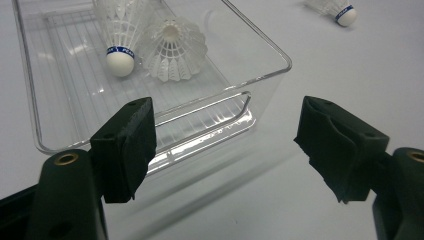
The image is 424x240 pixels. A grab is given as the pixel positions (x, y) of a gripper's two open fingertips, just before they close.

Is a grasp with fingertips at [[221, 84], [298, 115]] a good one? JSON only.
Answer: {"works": true}

